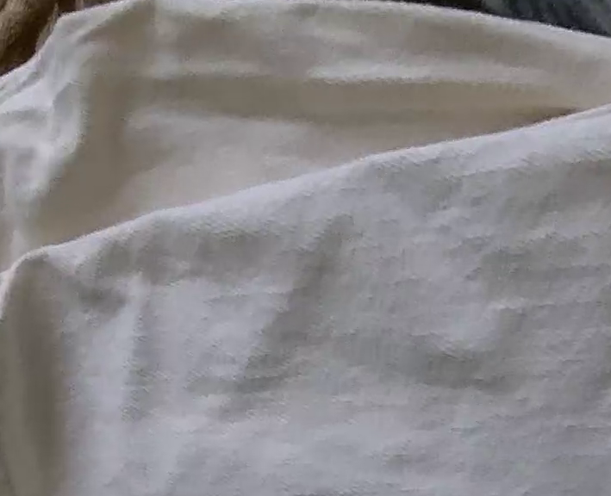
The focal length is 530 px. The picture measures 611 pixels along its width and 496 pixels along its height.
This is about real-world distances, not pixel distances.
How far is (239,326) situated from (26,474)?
0.340ft

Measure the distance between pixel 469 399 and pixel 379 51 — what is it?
0.101 meters

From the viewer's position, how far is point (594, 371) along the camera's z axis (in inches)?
4.30

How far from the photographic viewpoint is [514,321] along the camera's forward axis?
0.117 metres

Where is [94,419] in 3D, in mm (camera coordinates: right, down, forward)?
(-70, 50, 155)

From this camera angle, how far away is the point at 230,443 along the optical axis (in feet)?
0.448

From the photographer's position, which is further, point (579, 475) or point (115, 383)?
point (115, 383)

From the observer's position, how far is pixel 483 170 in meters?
0.122

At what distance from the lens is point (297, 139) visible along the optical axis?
0.157m

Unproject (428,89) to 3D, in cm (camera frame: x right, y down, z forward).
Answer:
(3.3, -4.6, 14.4)

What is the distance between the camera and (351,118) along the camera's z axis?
152 millimetres

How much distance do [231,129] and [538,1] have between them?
107mm

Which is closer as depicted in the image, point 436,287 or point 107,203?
point 436,287

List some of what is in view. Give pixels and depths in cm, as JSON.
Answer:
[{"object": "pants", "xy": [427, 323], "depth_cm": 12.3}]

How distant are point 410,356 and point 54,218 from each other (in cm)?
13.5

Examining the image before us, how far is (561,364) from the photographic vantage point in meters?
0.112

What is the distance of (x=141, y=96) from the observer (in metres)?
0.173
